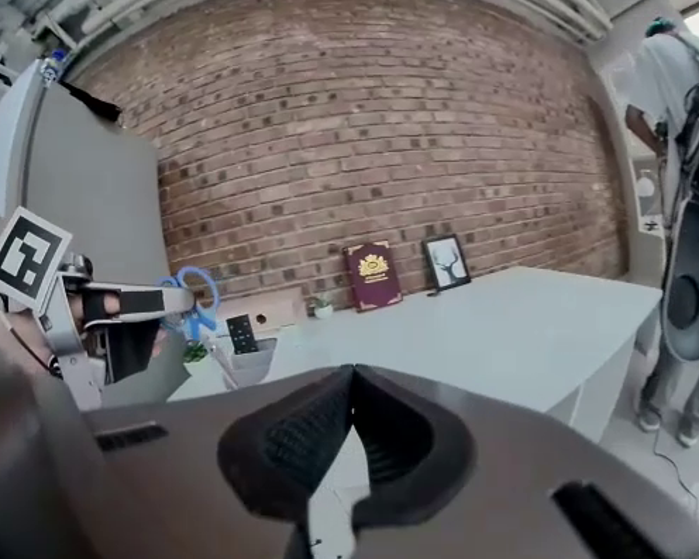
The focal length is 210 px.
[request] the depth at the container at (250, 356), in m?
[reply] The depth is 0.348 m.
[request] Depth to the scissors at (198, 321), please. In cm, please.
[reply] The camera is 21.5 cm from the scissors at (198, 321).
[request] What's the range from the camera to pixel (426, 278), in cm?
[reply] It's about 81.3 cm away.
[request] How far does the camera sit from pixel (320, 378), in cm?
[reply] Looks like 9.5 cm.
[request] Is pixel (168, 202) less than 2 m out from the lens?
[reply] Yes
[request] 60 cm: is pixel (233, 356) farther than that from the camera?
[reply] No
